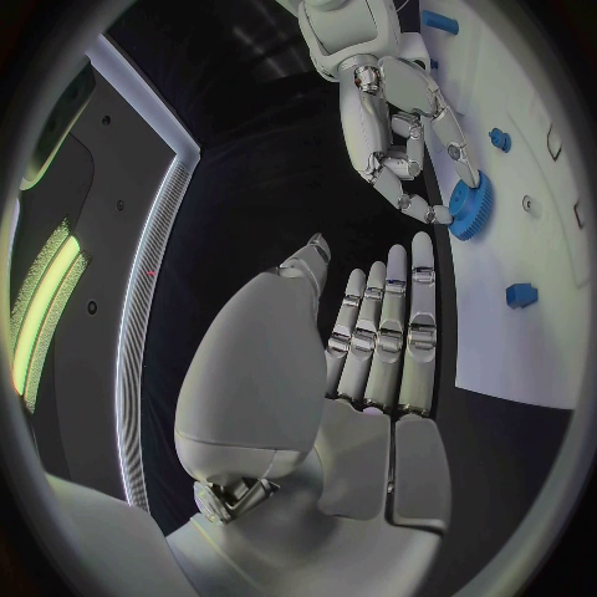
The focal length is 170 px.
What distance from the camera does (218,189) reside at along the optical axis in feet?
3.334

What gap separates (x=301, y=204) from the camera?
0.744 metres

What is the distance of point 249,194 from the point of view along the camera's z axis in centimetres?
88.3

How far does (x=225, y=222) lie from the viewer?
0.899m

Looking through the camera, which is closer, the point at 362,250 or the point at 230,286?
the point at 362,250

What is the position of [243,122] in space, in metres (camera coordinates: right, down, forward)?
(-0.512, -1.262, 1.140)

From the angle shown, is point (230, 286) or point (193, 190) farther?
point (193, 190)

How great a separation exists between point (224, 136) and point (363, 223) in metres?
1.508

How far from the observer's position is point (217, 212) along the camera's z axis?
95.4 cm

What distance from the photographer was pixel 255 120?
3.587 feet

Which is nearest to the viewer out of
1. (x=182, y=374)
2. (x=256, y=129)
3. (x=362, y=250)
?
(x=362, y=250)

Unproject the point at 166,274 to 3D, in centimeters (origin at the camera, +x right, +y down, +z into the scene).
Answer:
(-100.5, -14.6, 101.8)

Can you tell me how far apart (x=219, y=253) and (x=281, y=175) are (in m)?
0.484

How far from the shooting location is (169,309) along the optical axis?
921 mm

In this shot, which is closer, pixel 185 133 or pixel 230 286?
pixel 230 286

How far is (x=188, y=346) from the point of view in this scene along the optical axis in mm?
802

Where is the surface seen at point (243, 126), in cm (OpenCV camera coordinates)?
(-50.9, -122.8, 114.7)

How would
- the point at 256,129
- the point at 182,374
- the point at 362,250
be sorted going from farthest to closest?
the point at 256,129
the point at 182,374
the point at 362,250

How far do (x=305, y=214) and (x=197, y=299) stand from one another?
2.259 ft

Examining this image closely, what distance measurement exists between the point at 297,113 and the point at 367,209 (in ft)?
2.931

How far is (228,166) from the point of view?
3.461 ft

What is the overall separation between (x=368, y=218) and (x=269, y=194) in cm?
52.3

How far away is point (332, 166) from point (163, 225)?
52.07 inches
